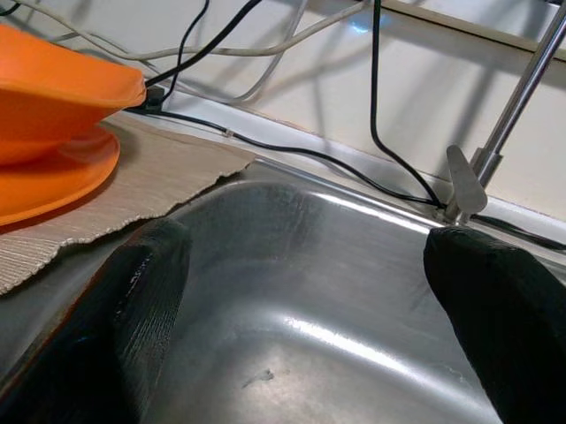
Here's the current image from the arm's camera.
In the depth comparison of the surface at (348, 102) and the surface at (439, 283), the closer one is the surface at (439, 283).
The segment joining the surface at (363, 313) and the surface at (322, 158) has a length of 0.201 meters.
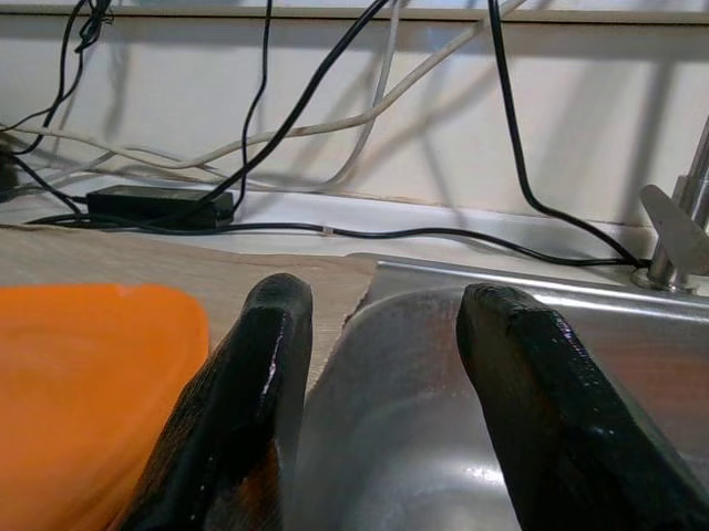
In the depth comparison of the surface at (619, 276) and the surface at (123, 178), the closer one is the surface at (619, 276).
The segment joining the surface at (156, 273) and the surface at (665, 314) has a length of 0.372 meters.
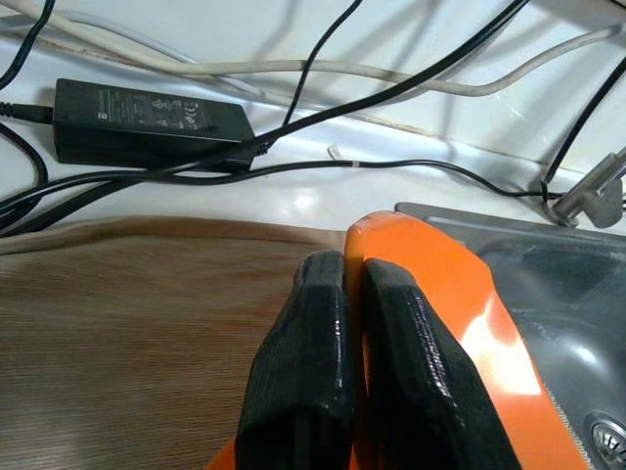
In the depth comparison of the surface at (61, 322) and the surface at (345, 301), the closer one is the surface at (345, 301).
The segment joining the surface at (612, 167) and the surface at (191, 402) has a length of 0.493 meters.
